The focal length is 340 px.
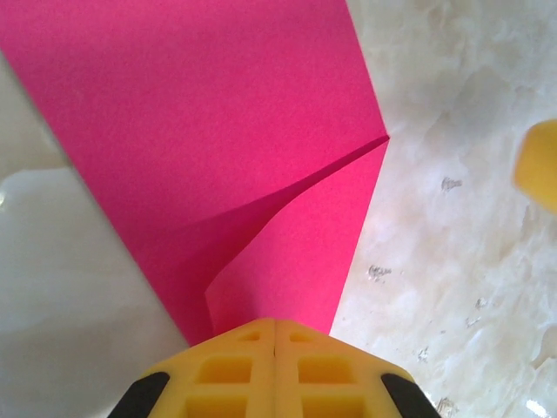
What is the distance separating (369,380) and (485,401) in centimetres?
18.5

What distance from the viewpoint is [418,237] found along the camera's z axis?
0.144 meters

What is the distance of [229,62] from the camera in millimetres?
94

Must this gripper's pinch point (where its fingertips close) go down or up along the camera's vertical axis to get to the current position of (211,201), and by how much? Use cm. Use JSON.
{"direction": "up", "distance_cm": 3.7}

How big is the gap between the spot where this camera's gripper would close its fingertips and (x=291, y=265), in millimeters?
26

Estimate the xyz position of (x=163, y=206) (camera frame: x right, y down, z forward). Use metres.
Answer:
(-0.029, -0.001, 0.091)

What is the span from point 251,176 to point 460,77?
10.7 cm

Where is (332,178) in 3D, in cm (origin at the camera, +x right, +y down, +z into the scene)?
(2.0, -1.1, 11.7)

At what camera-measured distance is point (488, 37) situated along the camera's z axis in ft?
0.492

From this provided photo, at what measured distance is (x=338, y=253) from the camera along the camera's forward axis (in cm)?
12.2

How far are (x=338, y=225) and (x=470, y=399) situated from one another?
143mm

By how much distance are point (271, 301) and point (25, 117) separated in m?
0.082

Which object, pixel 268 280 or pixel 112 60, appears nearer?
pixel 112 60

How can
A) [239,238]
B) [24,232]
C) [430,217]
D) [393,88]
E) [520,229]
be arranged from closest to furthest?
[24,232], [239,238], [393,88], [430,217], [520,229]

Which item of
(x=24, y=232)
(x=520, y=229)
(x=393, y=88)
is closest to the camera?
(x=24, y=232)

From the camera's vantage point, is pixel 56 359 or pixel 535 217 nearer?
pixel 56 359

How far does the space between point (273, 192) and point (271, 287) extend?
0.031m

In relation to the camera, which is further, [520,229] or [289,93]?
[520,229]

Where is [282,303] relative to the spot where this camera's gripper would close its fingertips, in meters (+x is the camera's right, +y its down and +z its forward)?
(0.002, -0.004, 0.019)

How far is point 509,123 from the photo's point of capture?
16.7 centimetres

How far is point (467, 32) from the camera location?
0.143 meters

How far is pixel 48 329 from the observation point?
8.2 centimetres

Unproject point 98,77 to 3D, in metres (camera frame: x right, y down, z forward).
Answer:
(-0.041, -0.031, 0.080)

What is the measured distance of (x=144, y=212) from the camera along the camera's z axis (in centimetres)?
8.9

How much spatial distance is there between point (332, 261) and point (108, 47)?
0.303ft

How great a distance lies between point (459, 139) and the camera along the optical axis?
149mm

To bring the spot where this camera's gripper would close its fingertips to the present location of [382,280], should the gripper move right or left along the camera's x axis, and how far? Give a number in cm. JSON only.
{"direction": "right", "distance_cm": 4.3}
